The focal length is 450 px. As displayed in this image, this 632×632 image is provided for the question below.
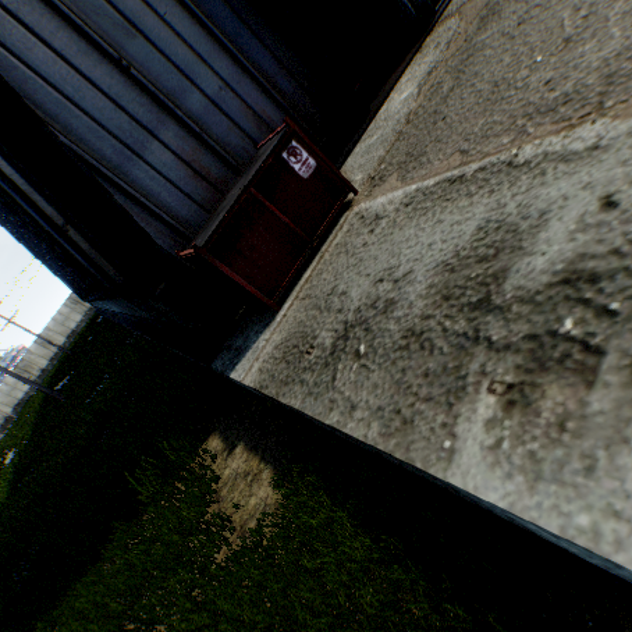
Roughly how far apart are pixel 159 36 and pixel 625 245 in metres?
6.55

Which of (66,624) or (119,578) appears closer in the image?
(119,578)

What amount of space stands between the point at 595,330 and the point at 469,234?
1.51 meters

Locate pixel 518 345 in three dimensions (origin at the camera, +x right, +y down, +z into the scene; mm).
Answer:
(1112, 169, 2339)

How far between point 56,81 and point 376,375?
220 inches

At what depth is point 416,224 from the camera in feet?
13.6

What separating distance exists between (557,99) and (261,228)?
3.27 m

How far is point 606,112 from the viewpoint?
300 centimetres

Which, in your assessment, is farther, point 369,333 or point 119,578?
point 119,578

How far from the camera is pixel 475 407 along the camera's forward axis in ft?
7.57

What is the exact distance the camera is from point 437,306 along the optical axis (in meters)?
3.13

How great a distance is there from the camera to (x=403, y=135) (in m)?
6.00

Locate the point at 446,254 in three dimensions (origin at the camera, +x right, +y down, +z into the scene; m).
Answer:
(1.03, -0.47, 3.47)

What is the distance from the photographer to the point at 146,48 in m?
6.49

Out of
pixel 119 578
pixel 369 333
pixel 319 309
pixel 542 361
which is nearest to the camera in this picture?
pixel 542 361

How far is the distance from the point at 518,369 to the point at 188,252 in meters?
4.29

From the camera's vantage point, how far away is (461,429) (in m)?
2.29

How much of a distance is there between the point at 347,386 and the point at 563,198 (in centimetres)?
195

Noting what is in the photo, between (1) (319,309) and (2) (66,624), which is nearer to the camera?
(1) (319,309)

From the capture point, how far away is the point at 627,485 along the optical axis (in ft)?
4.99

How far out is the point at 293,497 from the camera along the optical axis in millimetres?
3885

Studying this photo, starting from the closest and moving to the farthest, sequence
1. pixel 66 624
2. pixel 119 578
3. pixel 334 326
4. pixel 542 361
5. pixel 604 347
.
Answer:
pixel 604 347 → pixel 542 361 → pixel 334 326 → pixel 119 578 → pixel 66 624

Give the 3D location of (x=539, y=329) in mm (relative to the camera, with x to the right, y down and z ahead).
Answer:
(1205, 77, 2299)
